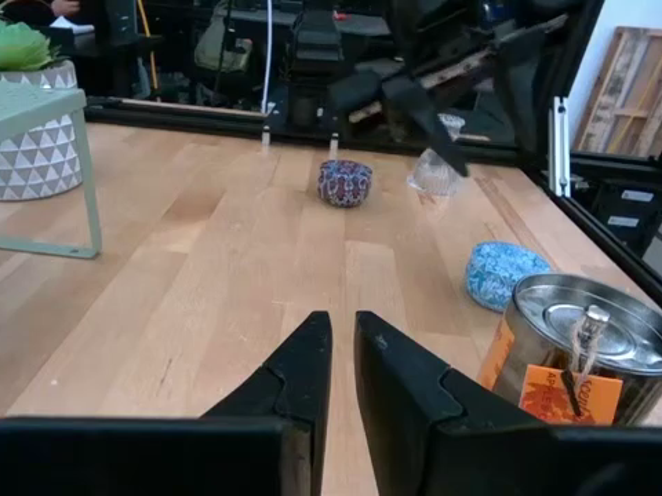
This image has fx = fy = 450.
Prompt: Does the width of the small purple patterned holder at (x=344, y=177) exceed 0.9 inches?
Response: yes

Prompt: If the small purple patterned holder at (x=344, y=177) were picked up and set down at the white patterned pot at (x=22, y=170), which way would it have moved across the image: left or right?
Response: left

